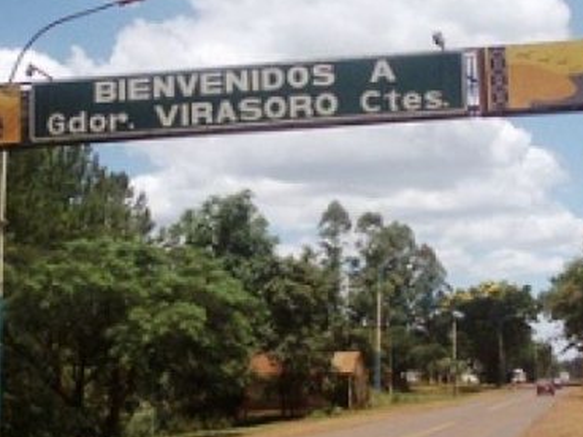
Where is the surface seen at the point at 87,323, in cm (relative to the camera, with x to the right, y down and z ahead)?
(-646, 334, 3508)

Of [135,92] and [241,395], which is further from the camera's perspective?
[241,395]

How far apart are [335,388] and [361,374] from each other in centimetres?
820

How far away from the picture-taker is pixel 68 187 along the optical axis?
56.4 meters

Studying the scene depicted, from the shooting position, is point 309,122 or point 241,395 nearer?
point 309,122

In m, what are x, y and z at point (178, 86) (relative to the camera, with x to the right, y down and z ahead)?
(-1.90, -2.22, 18.68)

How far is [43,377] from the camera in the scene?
35.7 m

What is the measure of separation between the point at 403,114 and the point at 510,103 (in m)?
1.71

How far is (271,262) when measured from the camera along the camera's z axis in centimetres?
5642

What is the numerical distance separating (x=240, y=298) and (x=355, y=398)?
31.0 metres

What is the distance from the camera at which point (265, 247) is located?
57685 millimetres

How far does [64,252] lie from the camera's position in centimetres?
3635

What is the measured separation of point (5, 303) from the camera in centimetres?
3328

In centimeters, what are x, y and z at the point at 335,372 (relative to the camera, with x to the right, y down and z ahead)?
(241, 854, 6125)

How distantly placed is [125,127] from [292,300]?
3653cm

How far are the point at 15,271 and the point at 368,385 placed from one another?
43878 millimetres

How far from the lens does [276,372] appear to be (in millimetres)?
56361

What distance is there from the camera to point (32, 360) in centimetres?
3532

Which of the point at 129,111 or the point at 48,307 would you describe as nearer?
the point at 129,111

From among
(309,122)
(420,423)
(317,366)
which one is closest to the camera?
(309,122)

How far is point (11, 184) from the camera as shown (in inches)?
1813

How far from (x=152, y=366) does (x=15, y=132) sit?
17.5 metres

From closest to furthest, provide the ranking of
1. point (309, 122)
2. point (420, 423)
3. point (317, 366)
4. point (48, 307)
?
point (309, 122)
point (48, 307)
point (420, 423)
point (317, 366)
